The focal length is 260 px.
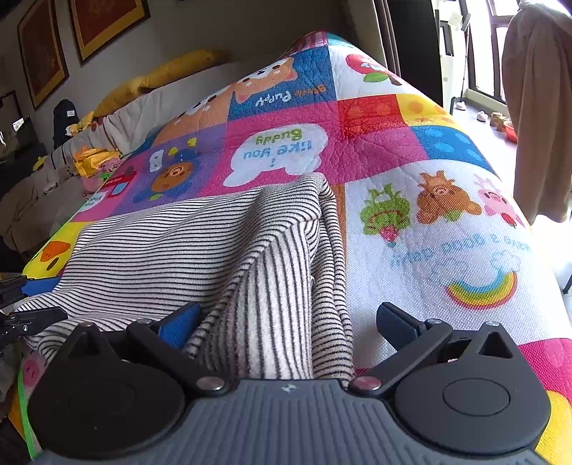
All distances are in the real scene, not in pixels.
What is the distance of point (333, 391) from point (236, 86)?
1.753ft

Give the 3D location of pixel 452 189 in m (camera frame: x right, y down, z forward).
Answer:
(0.145, -0.047, 0.199)

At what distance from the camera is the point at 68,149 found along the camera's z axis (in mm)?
1286

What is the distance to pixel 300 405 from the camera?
0.051 meters

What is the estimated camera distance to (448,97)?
0.984 metres

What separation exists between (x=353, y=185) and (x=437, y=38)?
995 millimetres

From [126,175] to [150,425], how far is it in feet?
1.862

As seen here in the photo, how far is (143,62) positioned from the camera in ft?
3.593

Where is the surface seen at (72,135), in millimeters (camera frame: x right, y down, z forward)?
(-1483, -735, 1278)

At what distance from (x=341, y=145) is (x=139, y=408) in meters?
0.349

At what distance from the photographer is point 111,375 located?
0.171ft

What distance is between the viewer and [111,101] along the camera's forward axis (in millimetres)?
1057

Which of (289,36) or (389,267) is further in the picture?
(289,36)

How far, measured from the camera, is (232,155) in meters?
0.401

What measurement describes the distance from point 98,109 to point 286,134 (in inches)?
57.10

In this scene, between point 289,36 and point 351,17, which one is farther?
point 289,36

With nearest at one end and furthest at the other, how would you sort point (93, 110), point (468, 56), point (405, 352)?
point (405, 352) → point (93, 110) → point (468, 56)

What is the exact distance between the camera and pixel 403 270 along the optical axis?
0.169 meters

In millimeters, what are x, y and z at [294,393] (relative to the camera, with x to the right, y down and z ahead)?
(1, 35, 55)

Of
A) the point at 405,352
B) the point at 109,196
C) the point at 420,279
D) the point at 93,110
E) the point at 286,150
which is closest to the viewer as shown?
the point at 405,352

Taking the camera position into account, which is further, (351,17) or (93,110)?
(93,110)

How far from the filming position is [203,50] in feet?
3.017

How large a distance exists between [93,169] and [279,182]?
1281mm
